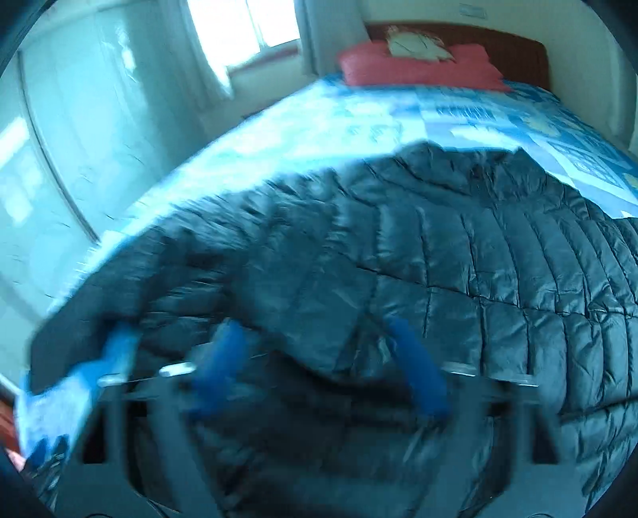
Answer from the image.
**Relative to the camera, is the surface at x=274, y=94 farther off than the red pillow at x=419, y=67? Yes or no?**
Yes

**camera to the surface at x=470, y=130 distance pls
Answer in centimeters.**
36.9 centimeters

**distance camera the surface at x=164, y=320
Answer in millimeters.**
161 millimeters

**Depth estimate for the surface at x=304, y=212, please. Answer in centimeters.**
23.2 centimeters

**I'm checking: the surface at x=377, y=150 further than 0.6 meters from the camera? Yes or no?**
No

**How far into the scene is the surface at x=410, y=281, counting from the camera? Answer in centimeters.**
16.0 centimeters

